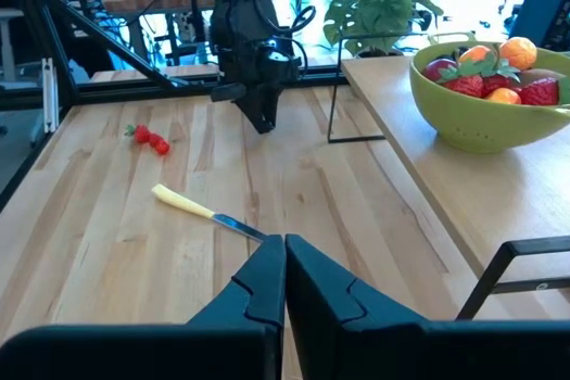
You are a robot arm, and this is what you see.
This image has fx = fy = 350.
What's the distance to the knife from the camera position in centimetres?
51.1

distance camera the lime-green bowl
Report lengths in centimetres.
29.2

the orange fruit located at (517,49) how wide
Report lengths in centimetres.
2.8

